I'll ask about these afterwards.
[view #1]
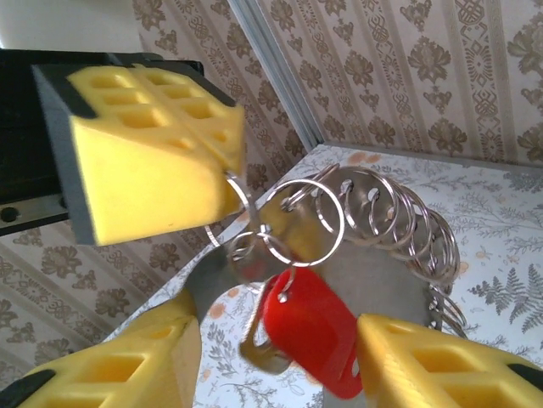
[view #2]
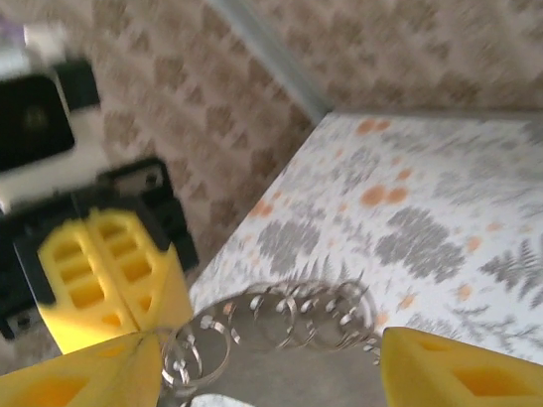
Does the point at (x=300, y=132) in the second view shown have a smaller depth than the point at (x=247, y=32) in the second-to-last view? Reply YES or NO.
NO

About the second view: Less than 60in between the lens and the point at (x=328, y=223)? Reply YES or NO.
YES

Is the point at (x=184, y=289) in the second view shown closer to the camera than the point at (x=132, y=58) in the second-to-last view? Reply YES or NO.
NO

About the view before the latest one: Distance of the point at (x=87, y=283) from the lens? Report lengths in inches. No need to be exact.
26

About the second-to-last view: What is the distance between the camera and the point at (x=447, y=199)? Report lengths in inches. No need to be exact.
19

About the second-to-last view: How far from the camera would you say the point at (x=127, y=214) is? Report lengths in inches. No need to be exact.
3

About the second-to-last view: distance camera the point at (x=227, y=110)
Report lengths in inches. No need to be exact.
4

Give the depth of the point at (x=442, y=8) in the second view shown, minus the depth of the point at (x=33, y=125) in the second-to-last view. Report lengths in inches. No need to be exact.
14

